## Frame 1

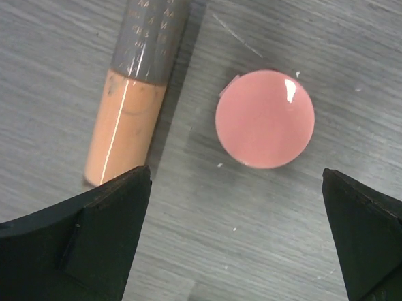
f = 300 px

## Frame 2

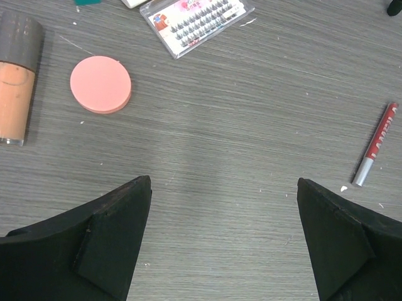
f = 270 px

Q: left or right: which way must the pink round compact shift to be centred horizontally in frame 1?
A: Left.
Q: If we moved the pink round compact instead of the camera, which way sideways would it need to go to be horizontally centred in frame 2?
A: Right.
